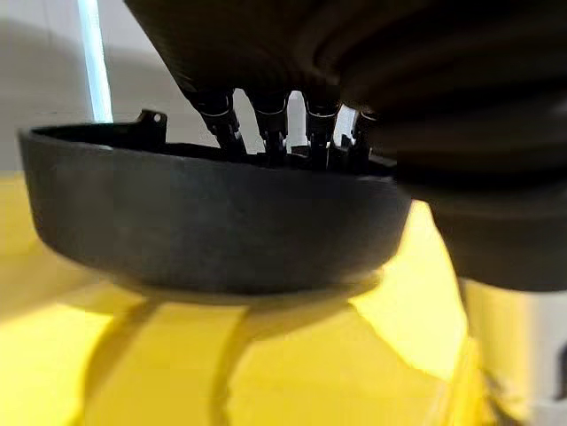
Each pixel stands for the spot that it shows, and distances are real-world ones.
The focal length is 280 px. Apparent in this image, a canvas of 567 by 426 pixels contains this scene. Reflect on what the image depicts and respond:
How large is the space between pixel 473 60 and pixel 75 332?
0.15 metres

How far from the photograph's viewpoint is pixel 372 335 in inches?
4.77

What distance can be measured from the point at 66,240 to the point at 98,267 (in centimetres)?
1.9

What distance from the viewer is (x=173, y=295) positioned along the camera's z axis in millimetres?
117

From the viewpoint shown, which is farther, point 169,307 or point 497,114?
point 169,307

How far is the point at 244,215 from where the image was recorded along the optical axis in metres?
0.09

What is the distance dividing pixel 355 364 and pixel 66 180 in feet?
0.41

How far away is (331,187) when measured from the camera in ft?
0.30

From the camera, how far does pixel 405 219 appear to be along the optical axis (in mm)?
119

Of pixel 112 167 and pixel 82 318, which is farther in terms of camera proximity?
pixel 82 318

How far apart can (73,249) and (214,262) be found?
6.2 cm

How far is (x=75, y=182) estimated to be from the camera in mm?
95

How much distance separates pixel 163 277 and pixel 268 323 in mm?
45

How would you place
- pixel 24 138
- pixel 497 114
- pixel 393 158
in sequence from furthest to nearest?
1. pixel 24 138
2. pixel 393 158
3. pixel 497 114

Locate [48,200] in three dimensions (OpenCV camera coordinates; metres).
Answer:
(-0.094, -0.011, 0.108)

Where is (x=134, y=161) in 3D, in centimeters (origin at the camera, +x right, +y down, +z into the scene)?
(-4.7, -2.1, 8.5)

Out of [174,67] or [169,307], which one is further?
[169,307]

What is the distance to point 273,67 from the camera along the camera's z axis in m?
0.08

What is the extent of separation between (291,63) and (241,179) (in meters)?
0.04

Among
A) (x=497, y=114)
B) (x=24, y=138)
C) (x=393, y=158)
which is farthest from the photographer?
(x=24, y=138)

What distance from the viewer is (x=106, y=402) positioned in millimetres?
96

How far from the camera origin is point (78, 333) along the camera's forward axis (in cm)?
11.1

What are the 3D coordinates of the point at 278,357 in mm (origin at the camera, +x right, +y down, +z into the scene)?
(-4, 47, 102)
